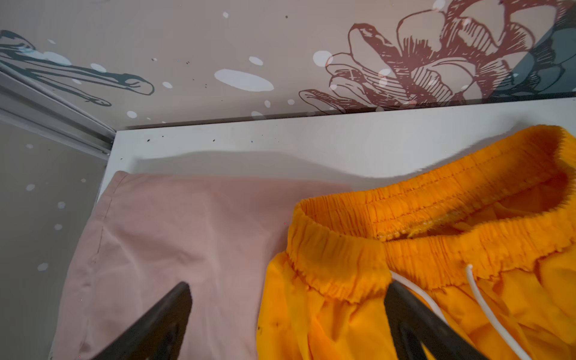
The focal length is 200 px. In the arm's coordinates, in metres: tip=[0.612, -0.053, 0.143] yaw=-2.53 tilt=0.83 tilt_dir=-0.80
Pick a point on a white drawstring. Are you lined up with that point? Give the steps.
White drawstring: at (505, 334)
Going straight down, the gripper lands at: (297, 279)
Offset right in the image ≈ 0.141 m
Offset up in the image ≈ -0.036 m
Image right, in the arm's axes = (cos(yaw), sin(yaw)) = (cos(-2.53), sin(-2.53)) = (-0.819, -0.574)
Image up, in the arm's axes = (-sin(yaw), cos(yaw)) = (0.574, -0.819)
Move = offset right × image right + offset up × image up = 0.141 × (-0.819, -0.574) + (-0.036) × (0.574, -0.819) = (-0.136, -0.051) m
Goal = tip + move = (0.612, -0.053) + (-0.136, -0.051) = (0.476, -0.104) m
Length of the move = √((-0.136)² + (-0.051)²) = 0.145 m
Lined up (within 0.02 m)? 0.145 ≥ 0.02, so no
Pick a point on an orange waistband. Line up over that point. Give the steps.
Orange waistband: at (345, 250)
Going straight down, the gripper lands at: (297, 279)
Offset right in the image ≈ 0.034 m
Offset up in the image ≈ 0.018 m
Image right, in the arm's axes = (cos(yaw), sin(yaw)) = (cos(-2.53), sin(-2.53)) = (-0.819, -0.574)
Image up, in the arm's axes = (-sin(yaw), cos(yaw)) = (0.574, -0.819)
Move = offset right × image right + offset up × image up = 0.034 × (-0.819, -0.574) + 0.018 × (0.574, -0.819) = (-0.018, -0.034) m
Goal = tip + move = (0.612, -0.053) + (-0.018, -0.034) = (0.594, -0.087) m
Length of the move = √((-0.018)² + (-0.034)²) = 0.038 m
Lined up before the move (within 0.02 m)? 0.038 ≥ 0.02, so no
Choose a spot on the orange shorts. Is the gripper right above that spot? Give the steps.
Orange shorts: at (487, 213)
Going straight down, the gripper lands at: (297, 279)
Offset right in the image ≈ 0.174 m
Offset up in the image ≈ 0.048 m
Image right, in the arm's axes = (cos(yaw), sin(yaw)) = (cos(-2.53), sin(-2.53)) = (-0.819, -0.574)
Image up, in the arm's axes = (-sin(yaw), cos(yaw)) = (0.574, -0.819)
Move = offset right × image right + offset up × image up = 0.174 × (-0.819, -0.574) + 0.048 × (0.574, -0.819) = (-0.115, -0.139) m
Goal = tip + move = (0.612, -0.053) + (-0.115, -0.139) = (0.497, -0.192) m
Length of the move = √((-0.115)² + (-0.139)²) = 0.180 m
Lined up (within 0.02 m)? 0.180 ≥ 0.02, so no
